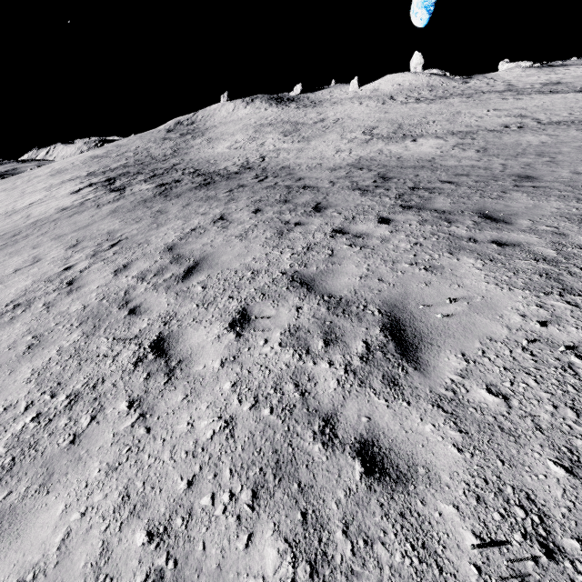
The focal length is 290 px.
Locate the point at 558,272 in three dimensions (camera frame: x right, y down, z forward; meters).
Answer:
(3.27, -0.23, 3.56)

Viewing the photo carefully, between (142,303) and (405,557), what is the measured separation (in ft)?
15.2

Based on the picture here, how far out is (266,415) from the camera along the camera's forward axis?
8.13 ft

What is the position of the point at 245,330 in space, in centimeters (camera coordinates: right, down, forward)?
(-56, 49, 359)

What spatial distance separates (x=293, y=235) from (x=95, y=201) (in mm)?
15158

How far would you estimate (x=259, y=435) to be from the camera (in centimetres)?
233

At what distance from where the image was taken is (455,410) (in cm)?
221

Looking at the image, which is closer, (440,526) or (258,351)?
(440,526)

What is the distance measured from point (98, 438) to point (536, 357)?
12.8 ft

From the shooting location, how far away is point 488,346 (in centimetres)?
269

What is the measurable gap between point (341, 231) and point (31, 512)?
18.9 ft

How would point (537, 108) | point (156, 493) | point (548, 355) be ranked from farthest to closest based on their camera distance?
point (537, 108)
point (548, 355)
point (156, 493)

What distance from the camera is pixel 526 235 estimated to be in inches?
183

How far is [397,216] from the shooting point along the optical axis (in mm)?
6391

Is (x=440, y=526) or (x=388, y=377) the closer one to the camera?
(x=440, y=526)

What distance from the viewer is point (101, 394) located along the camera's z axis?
310cm

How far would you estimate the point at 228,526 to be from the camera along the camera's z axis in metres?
1.82

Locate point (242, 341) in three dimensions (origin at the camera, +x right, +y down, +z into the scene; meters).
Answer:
(-0.57, 0.59, 3.41)

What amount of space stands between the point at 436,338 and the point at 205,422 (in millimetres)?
2317

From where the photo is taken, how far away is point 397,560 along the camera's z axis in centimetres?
155

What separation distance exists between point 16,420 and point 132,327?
1536mm

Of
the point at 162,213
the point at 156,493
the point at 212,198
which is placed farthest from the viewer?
the point at 212,198

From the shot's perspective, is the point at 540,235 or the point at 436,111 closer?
the point at 540,235
